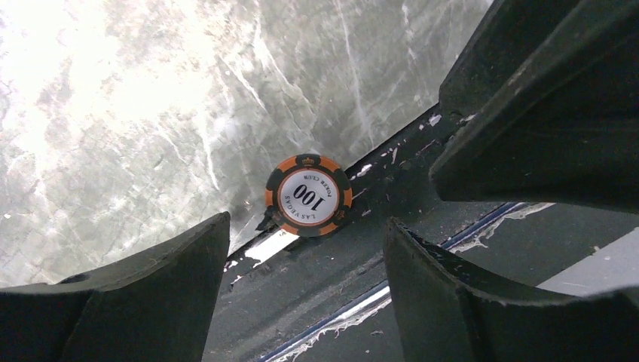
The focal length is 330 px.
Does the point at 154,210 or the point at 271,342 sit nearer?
the point at 154,210

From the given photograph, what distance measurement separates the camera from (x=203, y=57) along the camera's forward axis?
128 millimetres

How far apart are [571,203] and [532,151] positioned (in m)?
0.02

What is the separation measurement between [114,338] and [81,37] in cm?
11.5

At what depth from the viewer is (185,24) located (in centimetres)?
12.3

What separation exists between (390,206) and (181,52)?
4.43 inches

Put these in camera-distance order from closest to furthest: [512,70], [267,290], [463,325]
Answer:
1. [463,325]
2. [512,70]
3. [267,290]

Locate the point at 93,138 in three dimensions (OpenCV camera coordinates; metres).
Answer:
(-0.096, -0.019, 0.138)

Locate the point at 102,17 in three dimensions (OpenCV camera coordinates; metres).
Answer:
(-0.081, -0.062, 0.121)

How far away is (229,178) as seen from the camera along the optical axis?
0.15 meters

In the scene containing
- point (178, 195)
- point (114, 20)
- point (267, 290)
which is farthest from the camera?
point (267, 290)

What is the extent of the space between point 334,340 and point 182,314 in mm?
110

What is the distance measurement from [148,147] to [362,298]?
130 millimetres

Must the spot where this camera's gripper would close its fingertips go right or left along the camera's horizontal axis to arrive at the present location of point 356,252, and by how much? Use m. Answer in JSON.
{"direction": "right", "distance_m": 0.026}

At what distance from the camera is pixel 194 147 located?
0.14 meters

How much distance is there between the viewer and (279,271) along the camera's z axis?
0.553 feet

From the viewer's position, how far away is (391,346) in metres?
0.19

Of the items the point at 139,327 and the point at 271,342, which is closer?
the point at 139,327

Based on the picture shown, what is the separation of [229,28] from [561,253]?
0.637 feet

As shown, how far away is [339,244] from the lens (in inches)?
6.47

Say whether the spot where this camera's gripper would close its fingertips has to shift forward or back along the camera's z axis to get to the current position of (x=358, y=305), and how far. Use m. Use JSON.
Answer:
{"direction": "forward", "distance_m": 0.028}

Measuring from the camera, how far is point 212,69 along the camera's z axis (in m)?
0.13

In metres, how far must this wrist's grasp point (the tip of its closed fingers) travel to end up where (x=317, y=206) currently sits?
0.009

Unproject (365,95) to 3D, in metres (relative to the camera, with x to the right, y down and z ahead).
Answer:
(0.020, -0.037, 0.137)

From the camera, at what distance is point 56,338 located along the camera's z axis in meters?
0.06

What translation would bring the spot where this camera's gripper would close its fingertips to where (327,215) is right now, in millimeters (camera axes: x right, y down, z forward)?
(10, -2, 3)

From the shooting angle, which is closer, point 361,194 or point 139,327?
point 139,327
